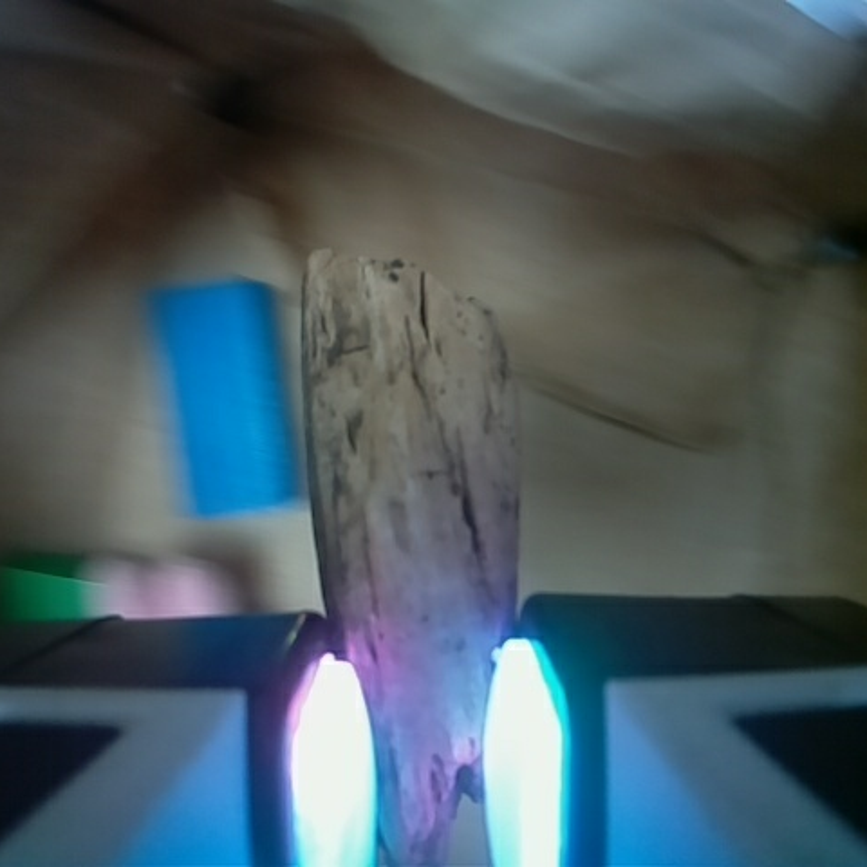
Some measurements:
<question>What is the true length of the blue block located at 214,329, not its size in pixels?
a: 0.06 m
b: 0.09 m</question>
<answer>a: 0.06 m</answer>
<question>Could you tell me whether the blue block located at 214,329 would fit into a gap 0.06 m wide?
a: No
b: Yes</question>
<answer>b: Yes</answer>
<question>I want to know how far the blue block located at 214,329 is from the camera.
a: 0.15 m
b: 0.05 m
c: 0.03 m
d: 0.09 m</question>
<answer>a: 0.15 m</answer>
